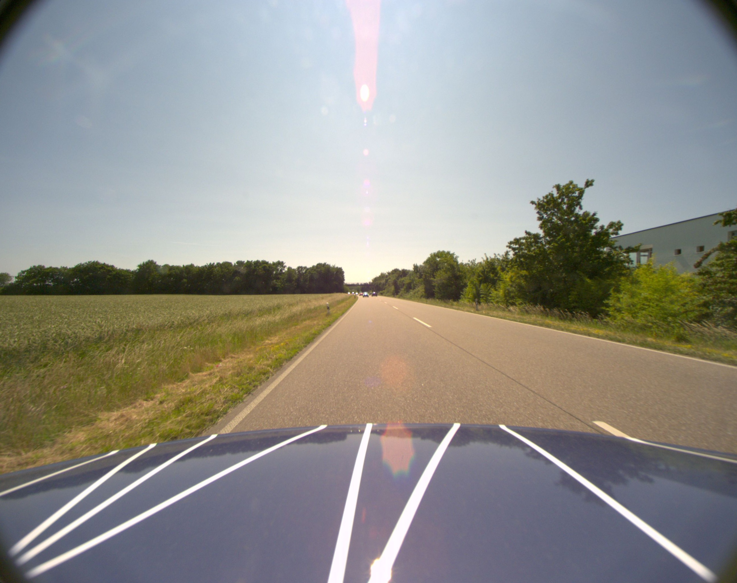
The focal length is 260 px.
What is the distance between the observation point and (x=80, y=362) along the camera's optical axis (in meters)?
6.85

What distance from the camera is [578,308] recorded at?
45.3 ft

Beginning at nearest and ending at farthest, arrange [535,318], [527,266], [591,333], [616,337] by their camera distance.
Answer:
[616,337]
[591,333]
[535,318]
[527,266]

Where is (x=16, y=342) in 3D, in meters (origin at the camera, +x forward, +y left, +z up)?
(6.65, 9.10, -1.22)

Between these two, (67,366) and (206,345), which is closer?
(67,366)

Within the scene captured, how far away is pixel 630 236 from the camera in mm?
26496

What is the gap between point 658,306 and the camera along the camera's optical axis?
906cm

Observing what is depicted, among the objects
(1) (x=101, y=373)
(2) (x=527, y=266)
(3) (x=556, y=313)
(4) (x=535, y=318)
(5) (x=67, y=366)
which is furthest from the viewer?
(2) (x=527, y=266)

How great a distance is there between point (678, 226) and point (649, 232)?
91.2 inches

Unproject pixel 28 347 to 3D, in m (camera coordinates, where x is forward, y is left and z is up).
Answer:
(6.10, 8.05, -1.24)

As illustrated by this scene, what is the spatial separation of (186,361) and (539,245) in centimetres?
1819

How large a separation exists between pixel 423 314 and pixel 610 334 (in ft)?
30.6

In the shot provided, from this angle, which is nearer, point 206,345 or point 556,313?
point 206,345

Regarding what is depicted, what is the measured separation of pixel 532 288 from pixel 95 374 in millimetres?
20768

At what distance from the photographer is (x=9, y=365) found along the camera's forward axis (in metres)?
5.65

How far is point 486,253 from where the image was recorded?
87.8ft

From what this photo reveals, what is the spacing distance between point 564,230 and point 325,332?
1493 centimetres

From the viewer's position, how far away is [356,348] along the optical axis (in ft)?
25.4

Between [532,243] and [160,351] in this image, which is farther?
[532,243]

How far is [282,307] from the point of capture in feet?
75.3

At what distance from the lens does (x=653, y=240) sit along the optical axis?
24.3m

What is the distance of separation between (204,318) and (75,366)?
640cm

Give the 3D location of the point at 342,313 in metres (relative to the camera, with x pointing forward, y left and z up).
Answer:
(19.02, 2.03, -1.41)
